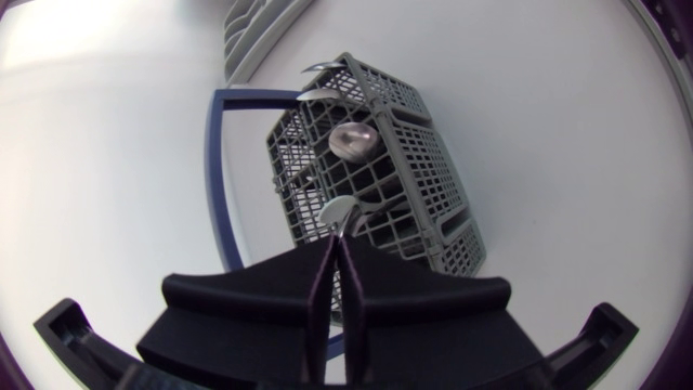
How far is the point at x=171, y=129 from me, looking through this camera? Answer in cm. Return JSON. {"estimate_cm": 61.7}
Which is closer to where the photo was taken from, the point at x=225, y=26 or the point at x=257, y=274? Return JSON. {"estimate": "point at x=257, y=274"}
distance camera the point at x=177, y=140
Answer in cm. Return JSON. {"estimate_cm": 62.0}
how far away is the point at x=225, y=26 from the point at x=257, y=274
Answer in cm. Return JSON. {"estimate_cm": 80.2}
How far from the point at x=184, y=61 is the point at x=171, y=129? Answer in cm. Return JSON. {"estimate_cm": 31.6}
